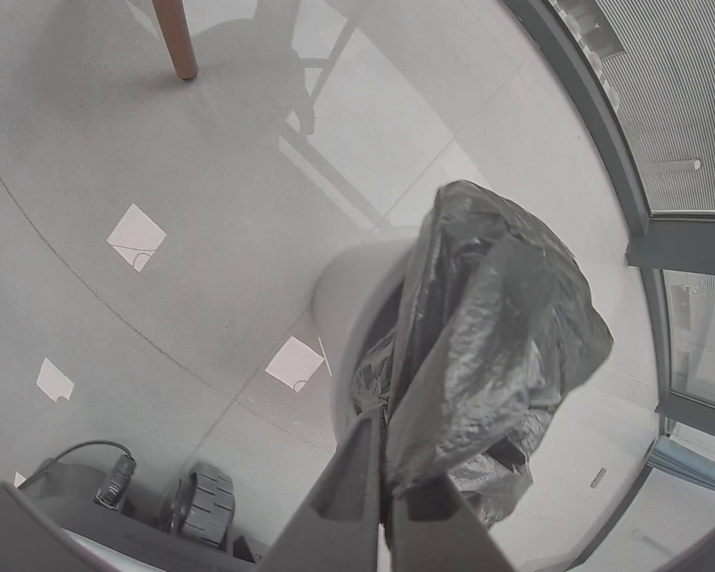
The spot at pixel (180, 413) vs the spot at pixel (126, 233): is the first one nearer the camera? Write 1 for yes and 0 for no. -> 0
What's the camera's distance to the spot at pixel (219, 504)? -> 27 cm
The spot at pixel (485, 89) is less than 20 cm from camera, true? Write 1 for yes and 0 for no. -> 0
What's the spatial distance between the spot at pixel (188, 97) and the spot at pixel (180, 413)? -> 42 cm
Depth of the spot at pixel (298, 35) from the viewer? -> 30 cm
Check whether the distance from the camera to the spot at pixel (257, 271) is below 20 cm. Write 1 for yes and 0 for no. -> 0
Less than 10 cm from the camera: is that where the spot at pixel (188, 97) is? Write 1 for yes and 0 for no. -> 0
